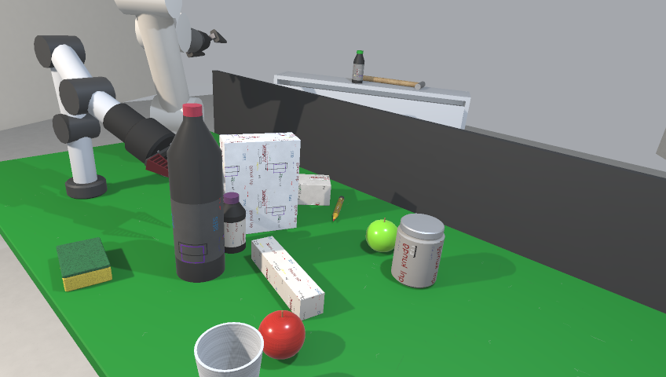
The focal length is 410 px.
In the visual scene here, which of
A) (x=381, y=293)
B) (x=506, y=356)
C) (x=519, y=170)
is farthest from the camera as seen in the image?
(x=519, y=170)

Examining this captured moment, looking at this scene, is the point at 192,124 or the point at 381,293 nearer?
the point at 192,124

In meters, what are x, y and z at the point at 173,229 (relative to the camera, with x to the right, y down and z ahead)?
(-0.278, 0.072, 0.723)

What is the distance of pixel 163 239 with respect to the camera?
34.30 inches

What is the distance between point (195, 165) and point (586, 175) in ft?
2.469

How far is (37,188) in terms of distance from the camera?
1056 millimetres

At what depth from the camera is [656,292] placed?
0.806 metres

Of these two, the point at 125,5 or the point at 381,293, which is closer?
the point at 381,293

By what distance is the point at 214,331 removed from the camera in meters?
0.497

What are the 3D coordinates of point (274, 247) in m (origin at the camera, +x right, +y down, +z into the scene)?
(-0.112, 0.114, 0.794)

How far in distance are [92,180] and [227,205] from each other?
0.448m

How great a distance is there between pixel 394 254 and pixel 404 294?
0.252ft

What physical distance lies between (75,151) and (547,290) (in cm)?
108.3

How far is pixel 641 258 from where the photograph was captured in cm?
80.9

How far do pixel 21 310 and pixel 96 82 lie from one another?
1247 mm

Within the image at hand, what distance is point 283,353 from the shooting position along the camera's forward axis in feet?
1.864

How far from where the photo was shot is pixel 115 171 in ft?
3.924

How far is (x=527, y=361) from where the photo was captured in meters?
0.628

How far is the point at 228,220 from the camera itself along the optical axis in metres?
0.813

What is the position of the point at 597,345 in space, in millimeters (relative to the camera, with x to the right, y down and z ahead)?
(429, 254, 673)

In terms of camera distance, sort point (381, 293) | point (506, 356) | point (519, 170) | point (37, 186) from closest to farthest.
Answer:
point (506, 356) < point (381, 293) < point (519, 170) < point (37, 186)

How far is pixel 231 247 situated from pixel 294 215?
0.563 ft
